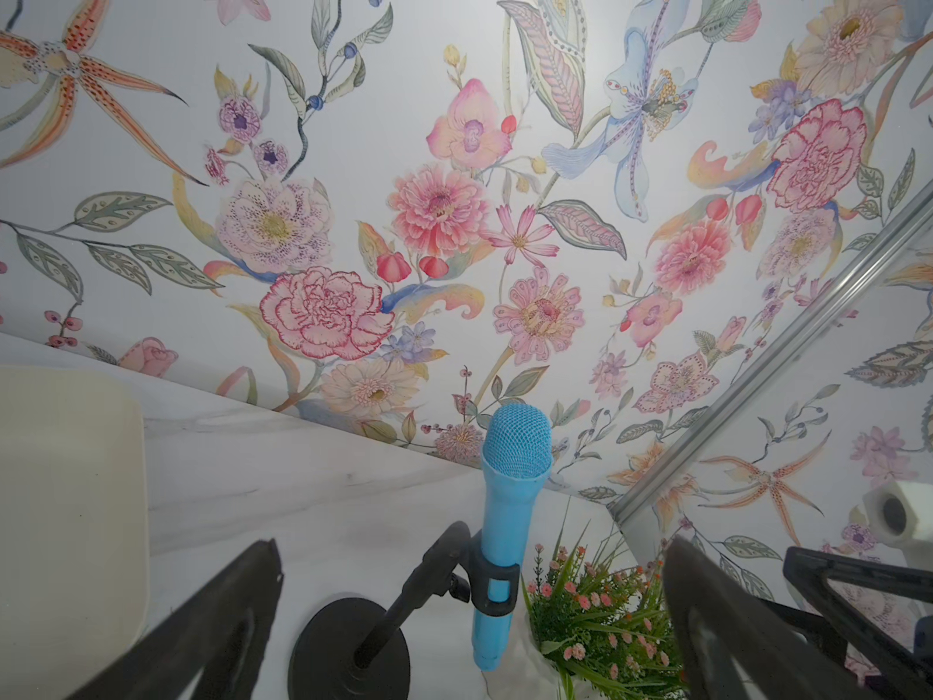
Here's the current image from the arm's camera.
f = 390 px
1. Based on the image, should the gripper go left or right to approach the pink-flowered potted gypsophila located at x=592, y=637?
right
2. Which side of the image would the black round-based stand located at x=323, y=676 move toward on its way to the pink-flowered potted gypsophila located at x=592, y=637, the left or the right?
right
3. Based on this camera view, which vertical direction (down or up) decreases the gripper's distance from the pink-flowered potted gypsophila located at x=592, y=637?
down
